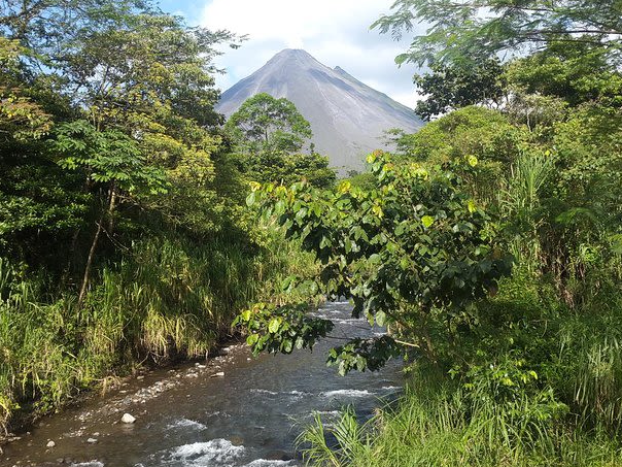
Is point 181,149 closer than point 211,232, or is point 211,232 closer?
point 181,149

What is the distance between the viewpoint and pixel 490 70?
98.3ft

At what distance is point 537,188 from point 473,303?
2629mm

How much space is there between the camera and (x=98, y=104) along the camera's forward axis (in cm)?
768

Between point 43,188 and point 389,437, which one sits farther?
point 43,188

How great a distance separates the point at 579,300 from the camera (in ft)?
16.0

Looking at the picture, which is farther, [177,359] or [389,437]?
[177,359]

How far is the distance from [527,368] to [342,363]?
144 cm

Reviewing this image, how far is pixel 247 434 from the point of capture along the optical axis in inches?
209

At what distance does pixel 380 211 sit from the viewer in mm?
3324

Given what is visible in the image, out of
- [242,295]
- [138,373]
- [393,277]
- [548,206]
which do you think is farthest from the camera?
[242,295]

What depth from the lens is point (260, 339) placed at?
3.49 metres

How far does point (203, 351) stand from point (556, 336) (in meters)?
5.79

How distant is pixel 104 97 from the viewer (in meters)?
7.75

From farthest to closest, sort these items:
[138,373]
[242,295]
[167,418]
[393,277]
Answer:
[242,295]
[138,373]
[167,418]
[393,277]

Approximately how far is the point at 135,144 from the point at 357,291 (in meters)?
5.05

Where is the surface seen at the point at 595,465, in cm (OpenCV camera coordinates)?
(194, 158, 314)

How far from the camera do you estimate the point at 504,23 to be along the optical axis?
3882 mm

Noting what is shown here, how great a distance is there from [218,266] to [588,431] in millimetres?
7122

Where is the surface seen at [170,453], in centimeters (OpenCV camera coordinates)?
(-153, 238, 492)

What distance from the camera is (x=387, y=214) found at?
3.52 metres

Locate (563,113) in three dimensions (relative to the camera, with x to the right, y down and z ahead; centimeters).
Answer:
(825, -390, 1492)

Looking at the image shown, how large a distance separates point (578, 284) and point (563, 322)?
1244mm
